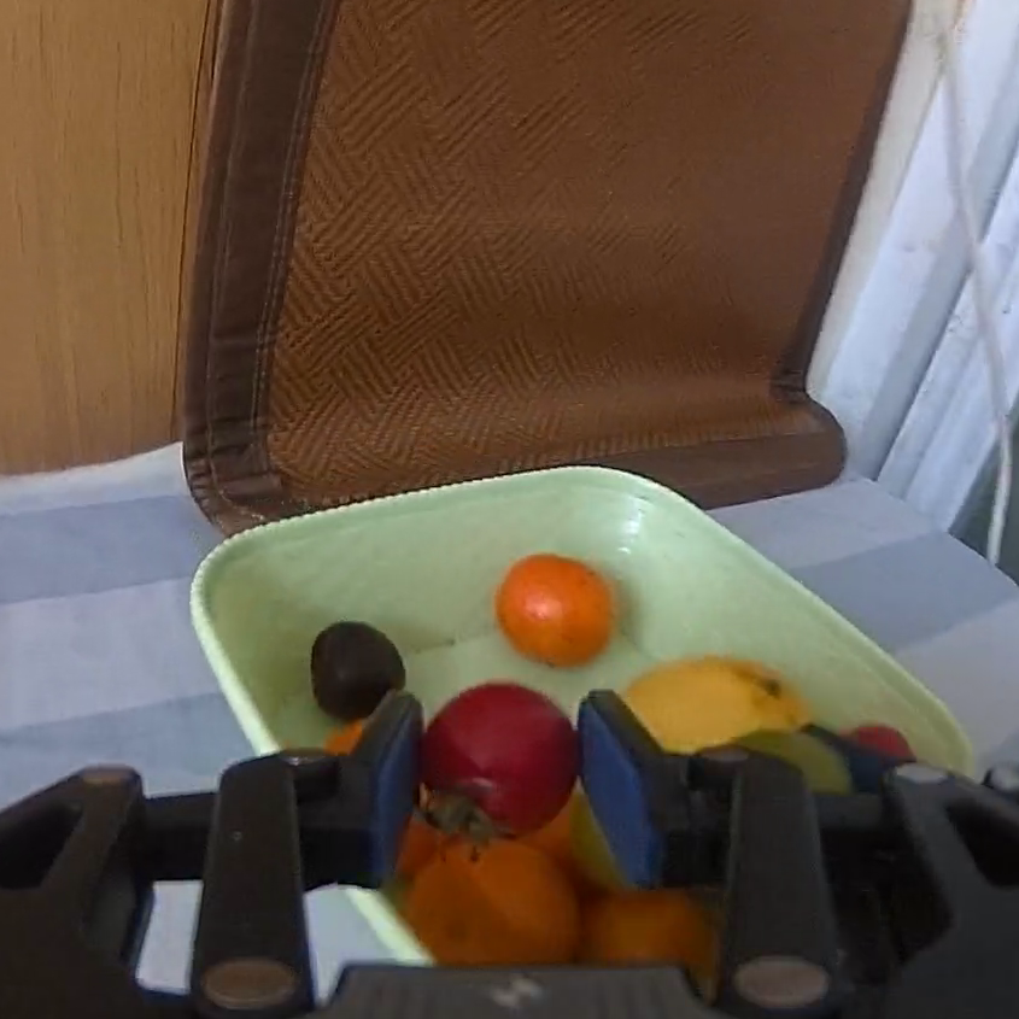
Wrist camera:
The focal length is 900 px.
Seen from the camera, in which direction would pushing the dark round fruit at column 357, row 668 sideways first bring it nearer to the yellow fruit at column 716, row 702: left or right?
right
Which of the yellow fruit at column 716, row 702 or the red fruit at column 499, row 759 could the wrist camera touch with a longer straight move?
the yellow fruit
Is it false or true that the red fruit at column 499, row 759 lies on the side of the yellow fruit at column 716, row 702 opposite the right?
true
With two side-by-side cameras at this spot, which would have the bigger pixel offset between views: the dark round fruit at column 357, row 668 or the red fruit at column 499, row 759?
the red fruit
